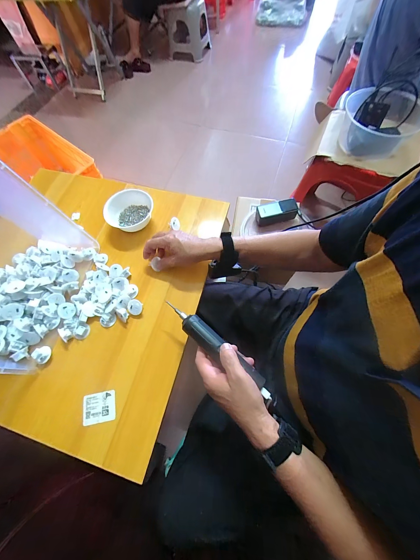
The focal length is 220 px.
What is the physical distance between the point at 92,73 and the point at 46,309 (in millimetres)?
1778

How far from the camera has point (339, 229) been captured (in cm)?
35.4

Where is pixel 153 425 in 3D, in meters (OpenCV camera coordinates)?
(-0.100, 0.257, 0.383)

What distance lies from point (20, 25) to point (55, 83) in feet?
0.852

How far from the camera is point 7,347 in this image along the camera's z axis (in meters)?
0.408

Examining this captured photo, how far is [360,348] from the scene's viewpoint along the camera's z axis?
236 millimetres

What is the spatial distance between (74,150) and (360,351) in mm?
1215

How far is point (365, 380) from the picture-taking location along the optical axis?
222mm

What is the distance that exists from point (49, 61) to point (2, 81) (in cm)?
35.1

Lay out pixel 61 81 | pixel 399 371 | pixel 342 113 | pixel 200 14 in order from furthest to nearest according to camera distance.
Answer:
pixel 61 81
pixel 200 14
pixel 342 113
pixel 399 371

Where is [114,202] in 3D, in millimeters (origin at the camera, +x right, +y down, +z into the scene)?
(-227, -185, 511)

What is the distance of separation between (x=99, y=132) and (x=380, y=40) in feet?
5.379

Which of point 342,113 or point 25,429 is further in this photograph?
point 342,113

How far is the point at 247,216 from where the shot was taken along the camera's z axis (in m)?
0.751

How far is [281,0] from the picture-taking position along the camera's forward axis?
1.190 m

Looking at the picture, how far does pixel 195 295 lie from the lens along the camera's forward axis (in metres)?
0.476

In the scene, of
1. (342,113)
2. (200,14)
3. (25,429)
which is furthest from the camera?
(200,14)

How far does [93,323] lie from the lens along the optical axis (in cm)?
45.6

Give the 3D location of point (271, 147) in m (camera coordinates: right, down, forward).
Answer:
(0.368, -0.788, 1.288)

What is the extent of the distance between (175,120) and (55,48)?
806mm

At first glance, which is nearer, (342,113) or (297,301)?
(297,301)

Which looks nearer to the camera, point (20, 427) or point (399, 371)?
point (399, 371)

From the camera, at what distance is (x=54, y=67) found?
4.490 feet
